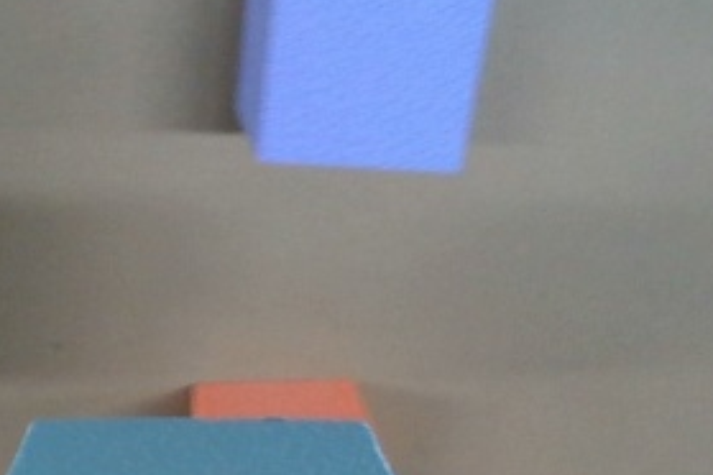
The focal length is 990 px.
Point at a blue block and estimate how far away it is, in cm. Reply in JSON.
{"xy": [366, 31], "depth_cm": 26.4}
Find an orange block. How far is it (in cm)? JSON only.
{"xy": [264, 397], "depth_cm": 37.5}
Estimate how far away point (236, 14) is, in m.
0.316
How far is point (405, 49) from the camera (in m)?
0.267
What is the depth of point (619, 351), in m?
0.391
